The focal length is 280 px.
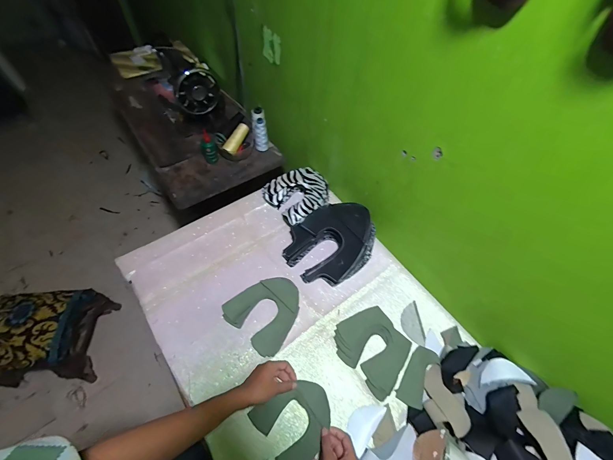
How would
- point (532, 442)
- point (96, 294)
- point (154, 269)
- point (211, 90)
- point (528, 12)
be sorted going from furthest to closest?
point (96, 294) → point (211, 90) → point (154, 269) → point (532, 442) → point (528, 12)

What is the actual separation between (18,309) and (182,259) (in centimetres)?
80.9

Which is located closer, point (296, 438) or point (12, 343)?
point (296, 438)

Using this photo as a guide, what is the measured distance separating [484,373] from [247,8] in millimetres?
1127

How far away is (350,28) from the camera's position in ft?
1.88

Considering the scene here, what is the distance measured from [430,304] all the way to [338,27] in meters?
0.68

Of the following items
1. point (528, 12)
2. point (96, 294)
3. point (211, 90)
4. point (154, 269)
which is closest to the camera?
point (528, 12)

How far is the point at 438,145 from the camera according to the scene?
526 mm

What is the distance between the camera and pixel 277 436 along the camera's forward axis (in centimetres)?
54.9

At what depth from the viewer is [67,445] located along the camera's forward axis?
11.28 inches

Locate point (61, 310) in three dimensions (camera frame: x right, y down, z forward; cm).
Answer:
(-90.3, 29.6, 103.1)

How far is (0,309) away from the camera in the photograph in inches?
40.49

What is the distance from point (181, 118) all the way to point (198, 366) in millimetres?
842

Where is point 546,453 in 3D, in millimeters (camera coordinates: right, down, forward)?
(429, 399, 500)

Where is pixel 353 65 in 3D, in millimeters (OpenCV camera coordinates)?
(103, -359, 611)

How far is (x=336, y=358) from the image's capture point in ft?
2.07

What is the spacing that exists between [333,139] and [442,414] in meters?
0.70

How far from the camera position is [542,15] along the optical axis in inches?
12.77

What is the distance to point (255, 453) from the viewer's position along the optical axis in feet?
1.75

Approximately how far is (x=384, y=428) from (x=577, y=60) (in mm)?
660

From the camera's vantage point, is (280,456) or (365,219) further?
(365,219)

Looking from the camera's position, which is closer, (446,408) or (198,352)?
(446,408)

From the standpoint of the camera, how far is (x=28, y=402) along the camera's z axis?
3.822 feet
